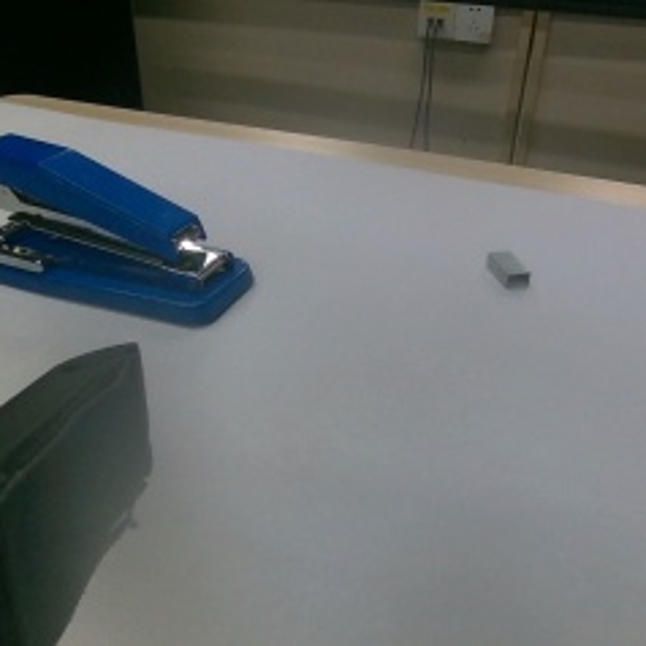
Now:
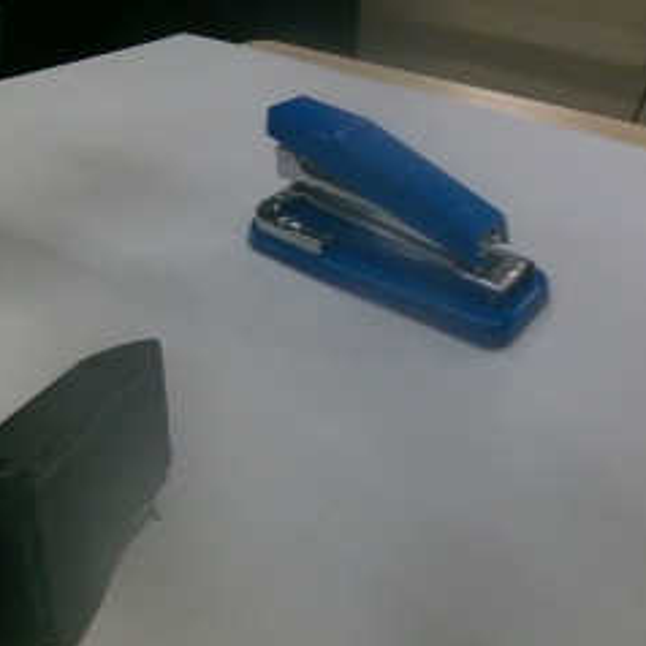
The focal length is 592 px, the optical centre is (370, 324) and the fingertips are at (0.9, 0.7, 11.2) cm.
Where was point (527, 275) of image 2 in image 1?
[228, 263]
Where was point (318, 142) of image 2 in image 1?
[23, 172]
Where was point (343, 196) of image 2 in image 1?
[59, 219]
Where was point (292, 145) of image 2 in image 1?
[2, 177]
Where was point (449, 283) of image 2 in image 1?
[160, 279]
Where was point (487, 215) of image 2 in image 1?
[181, 218]
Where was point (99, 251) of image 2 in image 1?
out of view
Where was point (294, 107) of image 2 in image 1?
[0, 144]
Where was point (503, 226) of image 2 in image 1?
[199, 225]
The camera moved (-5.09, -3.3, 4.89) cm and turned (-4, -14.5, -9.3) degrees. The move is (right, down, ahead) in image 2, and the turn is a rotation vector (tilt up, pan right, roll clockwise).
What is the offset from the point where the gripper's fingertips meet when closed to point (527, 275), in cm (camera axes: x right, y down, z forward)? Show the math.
Match in image 1: (228, 263)
Lens distortion: small
Corrected for the turn = (228, 263) rotated by (4, 14.5, 9.3) degrees = (394, 213)
Parallax in x = 394 − 527 = -133 px
Pixels from centre = 394 − 370 = 24 px
Depth = (focal length × move right − pixels from centre × move ahead) / parallax = (592 × (-5.09) − 24 × 4.89) / (-133) = (-3013.28 − 117.36) / (-133) = -3130.64 / (-133) = 23.5 cm
Right of the camera = (x − centre x) × depth / focal length = (527 − 370) × 23.5 / 592 = 6.2 cm
Down from the camera = (y − centre y) × depth / focal length = (275 − 324) × 23.5 / 592 = -1.9 cm
From the fingertips = (right, down, depth) − fingertips = (6.2, -1.9, 23.5) − (0.9, 0.7, 11.2) = (5.3, -2.6, 12.3) cm
If I closed now, would that point be between the fingertips? no
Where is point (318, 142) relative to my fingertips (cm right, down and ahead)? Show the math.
Match in image 1: (23, 172)
Lens distortion: small
Corrected for the turn = (23, 172) rotated by (4, 14.5, 9.3) degrees = (225, 106)
Parallax in x = 225 − 318 = -93 px
Pixels from centre = 225 − 370 = -145 px
Depth = (focal length × move right − pixels from centre × move ahead) / parallax = (592 × (-5.09) − (-145) × 4.89) / (-93) = (-3013.28 − (-709.05)) / (-93) = -2304.23 / (-93) = 24.8 cm
Right of the camera = (x − centre x) × depth / focal length = (318 − 370) × 24.8 / 592 = -2.2 cm
Down from the camera = (y − centre y) × depth / focal length = (142 − 324) × 24.8 / 592 = -7.6 cm
From the fingertips = (right, down, depth) − fingertips = (-2.2, -7.6, 24.8) − (0.9, 0.7, 11.2) = (-3.1, -8.3, 13.6) cm
If I closed now, would that point be between the fingertips? no
